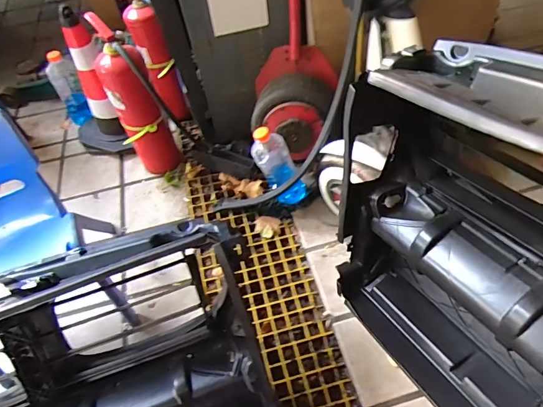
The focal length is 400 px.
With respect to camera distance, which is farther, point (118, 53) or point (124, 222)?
point (124, 222)

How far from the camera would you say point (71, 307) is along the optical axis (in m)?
1.013

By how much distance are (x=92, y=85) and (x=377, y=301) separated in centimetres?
112.3

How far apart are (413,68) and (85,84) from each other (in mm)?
1137

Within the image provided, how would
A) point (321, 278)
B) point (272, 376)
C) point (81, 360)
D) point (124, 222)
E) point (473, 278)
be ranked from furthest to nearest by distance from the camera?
point (124, 222) → point (321, 278) → point (272, 376) → point (81, 360) → point (473, 278)

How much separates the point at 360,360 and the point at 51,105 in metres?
1.519

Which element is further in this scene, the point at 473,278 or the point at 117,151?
the point at 117,151

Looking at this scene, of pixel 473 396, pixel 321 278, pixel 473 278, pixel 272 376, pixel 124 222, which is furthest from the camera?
pixel 124 222

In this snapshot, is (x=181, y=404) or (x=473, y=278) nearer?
(x=473, y=278)

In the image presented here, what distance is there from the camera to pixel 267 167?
1.141m

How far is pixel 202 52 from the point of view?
113.0 cm

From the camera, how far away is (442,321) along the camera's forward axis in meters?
0.802

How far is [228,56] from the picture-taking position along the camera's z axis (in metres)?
1.160

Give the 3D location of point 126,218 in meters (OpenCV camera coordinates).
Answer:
(-0.468, 0.048, 1.291)

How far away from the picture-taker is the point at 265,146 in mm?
1072

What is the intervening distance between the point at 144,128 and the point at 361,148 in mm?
649

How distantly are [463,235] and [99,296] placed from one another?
95.1 centimetres

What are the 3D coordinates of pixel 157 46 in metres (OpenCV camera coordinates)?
(-0.380, -0.523, 1.336)

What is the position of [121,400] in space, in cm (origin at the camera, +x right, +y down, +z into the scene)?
(-27.5, 36.2, 73.4)

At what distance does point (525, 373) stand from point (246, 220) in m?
0.800

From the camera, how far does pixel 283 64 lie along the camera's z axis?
3.820 feet

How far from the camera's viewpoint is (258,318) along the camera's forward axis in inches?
41.70

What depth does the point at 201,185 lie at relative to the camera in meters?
1.332
